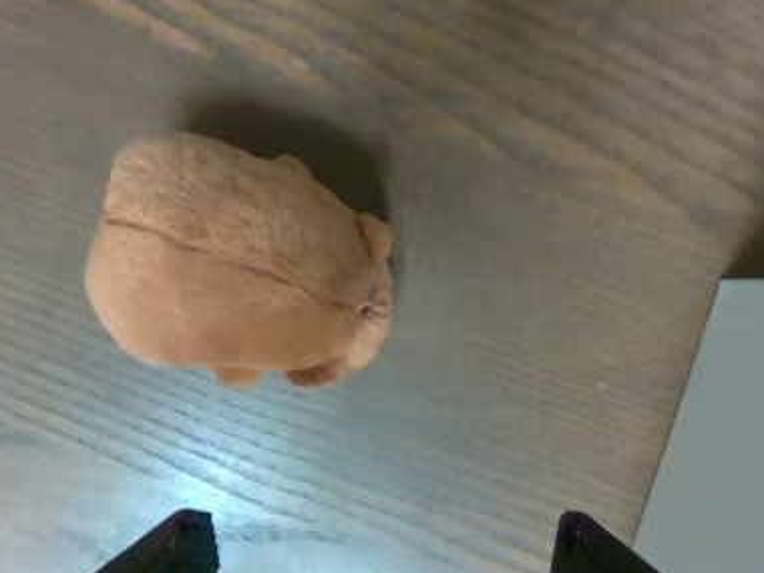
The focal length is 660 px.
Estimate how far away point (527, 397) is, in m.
0.294
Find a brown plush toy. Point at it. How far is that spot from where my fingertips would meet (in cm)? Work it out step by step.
Where the fingertips would meet: at (365, 546), depth ≈ 9.5 cm
Brown plush toy: at (236, 264), depth ≈ 19.4 cm
Forward = object depth - fingertip depth = 19.4 - 9.5 = 9.9 cm
Right of the fingertips ≈ -3.9 cm
Down from the fingertips ≈ -4.9 cm
Straight-line distance = √(forward² + right² + down²) = √(9.9² + (-3.9)² + (-4.9)²) = 11.7 cm
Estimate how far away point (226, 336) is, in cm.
20.5
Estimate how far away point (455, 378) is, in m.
0.291
